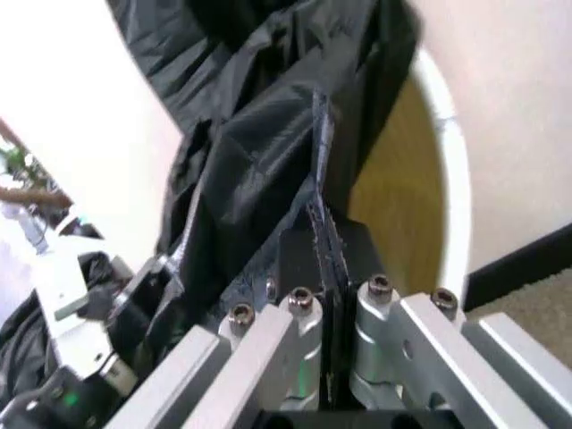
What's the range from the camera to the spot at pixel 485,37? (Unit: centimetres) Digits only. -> 35.8
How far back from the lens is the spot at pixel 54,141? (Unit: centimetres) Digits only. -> 59.9
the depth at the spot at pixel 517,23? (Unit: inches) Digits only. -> 13.6
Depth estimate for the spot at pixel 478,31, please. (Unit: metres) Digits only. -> 0.358
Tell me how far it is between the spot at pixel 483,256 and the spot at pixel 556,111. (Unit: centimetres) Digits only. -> 18.5
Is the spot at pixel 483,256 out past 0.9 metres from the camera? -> no
